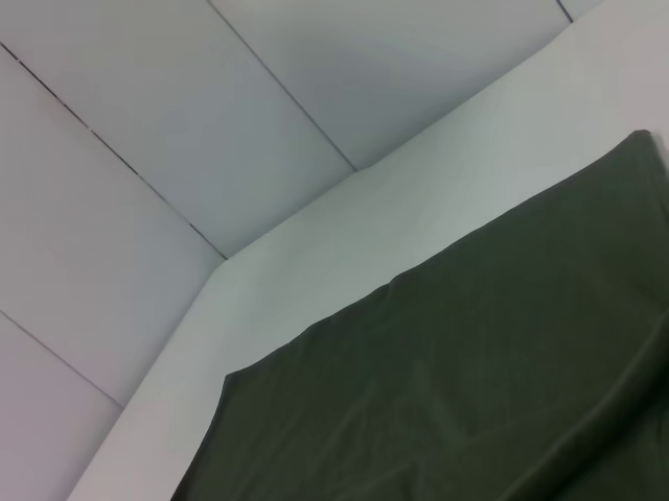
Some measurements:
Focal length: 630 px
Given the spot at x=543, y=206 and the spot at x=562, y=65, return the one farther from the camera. the spot at x=562, y=65
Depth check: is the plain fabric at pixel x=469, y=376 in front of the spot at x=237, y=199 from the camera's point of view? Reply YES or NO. YES
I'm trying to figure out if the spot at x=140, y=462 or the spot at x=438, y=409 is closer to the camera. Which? the spot at x=438, y=409
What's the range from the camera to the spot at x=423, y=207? about 29.2 in
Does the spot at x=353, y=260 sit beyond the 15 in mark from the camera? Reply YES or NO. YES
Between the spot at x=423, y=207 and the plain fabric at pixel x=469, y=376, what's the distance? about 12.8 in
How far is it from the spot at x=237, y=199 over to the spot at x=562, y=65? about 24.9 in
